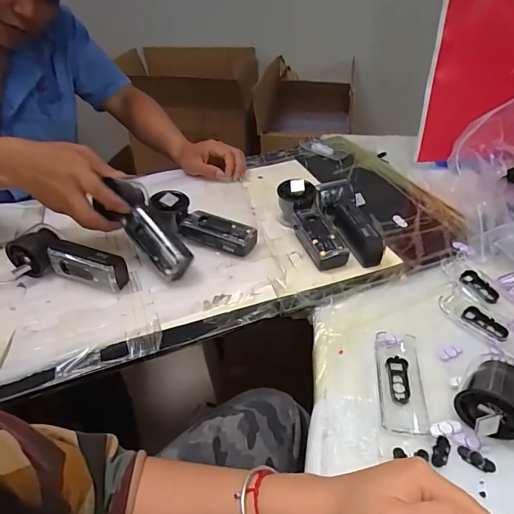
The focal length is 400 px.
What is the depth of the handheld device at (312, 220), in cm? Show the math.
Edges: (287, 179), (335, 268)
True size ≈ 14.4 cm
Apparent size = √((335 - 287)² + (268 - 179)²) = 101 px
Depth = focal length × true size / apparent size = 400 × 14.4 / 101 = 57.0 cm
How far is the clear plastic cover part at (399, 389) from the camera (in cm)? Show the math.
Edges: (397, 335), (406, 433)
True size ≈ 9.9 cm
Apparent size = √((406 - 397)² + (433 - 335)²) = 98 px
Depth = focal length × true size / apparent size = 400 × 9.9 / 98 = 40.4 cm
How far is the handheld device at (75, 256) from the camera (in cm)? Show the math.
Edges: (5, 246), (127, 269)
True size ≈ 16.1 cm
Apparent size = √((127 - 5)² + (269 - 246)²) = 124 px
Depth = focal length × true size / apparent size = 400 × 16.1 / 124 = 51.9 cm
